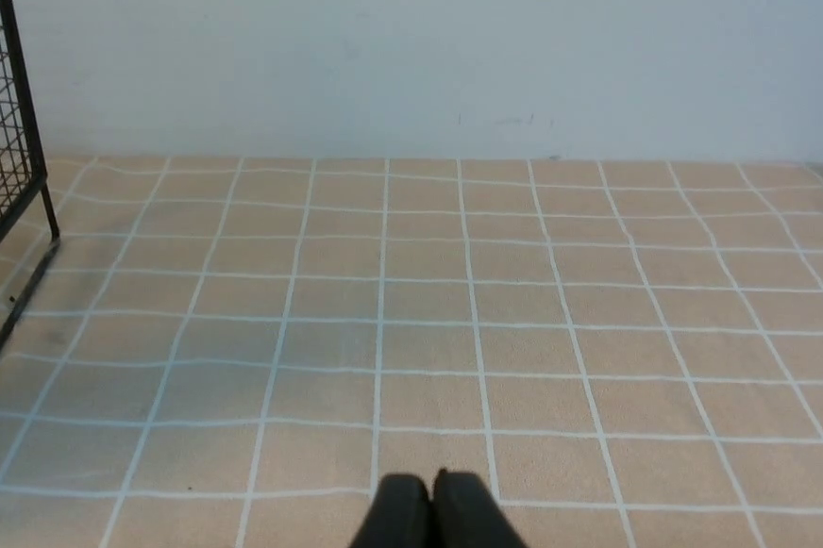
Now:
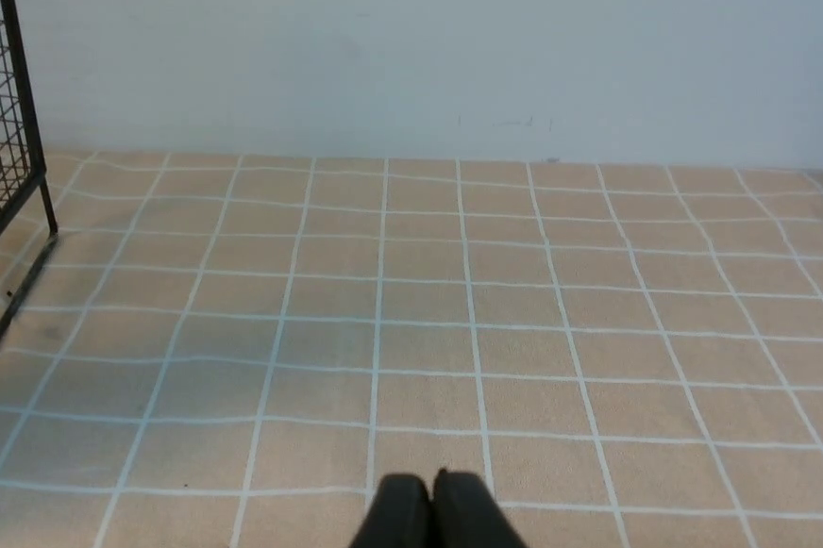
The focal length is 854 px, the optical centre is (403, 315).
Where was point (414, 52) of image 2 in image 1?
[413, 51]
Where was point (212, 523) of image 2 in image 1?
[217, 525]
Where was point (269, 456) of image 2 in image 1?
[273, 457]
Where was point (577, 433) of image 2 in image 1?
[581, 431]
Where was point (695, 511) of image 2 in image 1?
[700, 507]
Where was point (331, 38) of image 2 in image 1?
[330, 38]
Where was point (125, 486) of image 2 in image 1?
[130, 490]
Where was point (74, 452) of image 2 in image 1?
[78, 456]
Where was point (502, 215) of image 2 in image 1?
[504, 213]
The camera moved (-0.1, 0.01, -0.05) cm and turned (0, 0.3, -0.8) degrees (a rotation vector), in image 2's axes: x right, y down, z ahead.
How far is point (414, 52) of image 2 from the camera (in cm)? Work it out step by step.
Same point in image 1: (413, 51)
Lens distortion: small
With the camera's turn undone = (413, 51) rotated by (0, -0.3, 0.8) degrees = (412, 51)
Disparity in x = 412 - 414 = -2 px, too small to triangulate
Depth ≈ 53.2 cm
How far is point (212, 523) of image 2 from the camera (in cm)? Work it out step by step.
Same point in image 1: (217, 525)
Lens distortion: small
With the camera's turn undone = (217, 525) rotated by (0, -0.3, 0.8) degrees = (209, 523)
Disparity in x = 209 - 212 = -3 px, too small to triangulate
Depth ≈ 31.0 cm
